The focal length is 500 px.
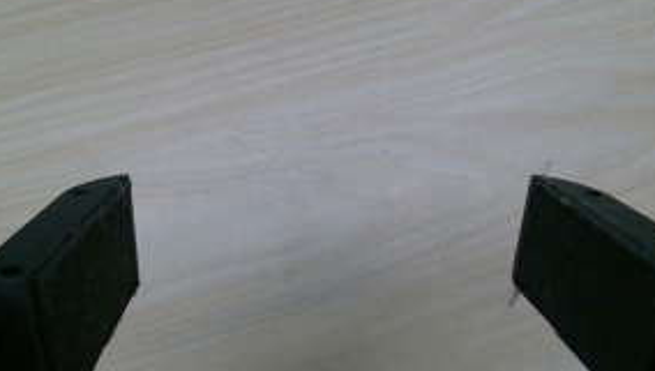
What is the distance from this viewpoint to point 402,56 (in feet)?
0.62

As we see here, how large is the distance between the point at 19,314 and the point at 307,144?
0.12m

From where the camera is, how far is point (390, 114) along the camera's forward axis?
180 millimetres

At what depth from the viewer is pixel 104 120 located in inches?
7.21

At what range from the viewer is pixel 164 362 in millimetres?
152

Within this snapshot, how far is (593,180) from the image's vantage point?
0.552ft

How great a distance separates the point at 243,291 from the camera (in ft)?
0.52

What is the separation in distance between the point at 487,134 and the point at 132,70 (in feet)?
0.44

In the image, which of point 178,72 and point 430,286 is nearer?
point 430,286

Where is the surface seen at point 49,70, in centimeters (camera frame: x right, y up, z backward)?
(-11.0, 4.6, -19.2)

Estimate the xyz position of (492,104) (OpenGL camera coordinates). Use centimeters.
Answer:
(5.7, 2.8, -18.0)

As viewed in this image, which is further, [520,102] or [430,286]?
[520,102]

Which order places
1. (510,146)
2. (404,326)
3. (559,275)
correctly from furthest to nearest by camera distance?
(510,146), (404,326), (559,275)

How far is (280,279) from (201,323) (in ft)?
0.09

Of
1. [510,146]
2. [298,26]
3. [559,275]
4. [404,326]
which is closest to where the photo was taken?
[559,275]

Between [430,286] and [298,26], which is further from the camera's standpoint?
[298,26]

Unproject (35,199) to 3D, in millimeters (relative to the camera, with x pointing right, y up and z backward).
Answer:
(-105, -5, -173)

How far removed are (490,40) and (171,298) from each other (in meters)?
0.14

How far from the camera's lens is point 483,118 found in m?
0.18

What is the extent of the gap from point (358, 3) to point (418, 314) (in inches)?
4.69

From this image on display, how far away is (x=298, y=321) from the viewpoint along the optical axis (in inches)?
6.12

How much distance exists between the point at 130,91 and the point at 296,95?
0.06 m

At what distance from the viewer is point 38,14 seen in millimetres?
201
